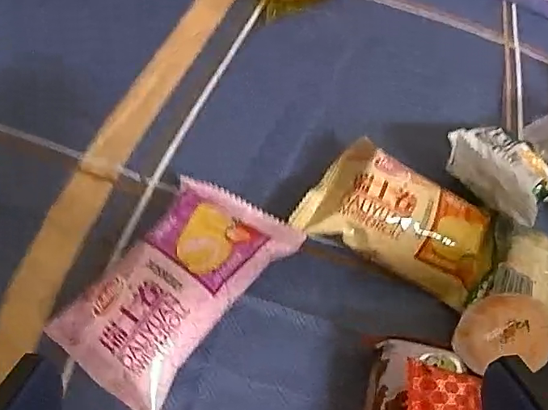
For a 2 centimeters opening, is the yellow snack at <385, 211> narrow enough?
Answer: no
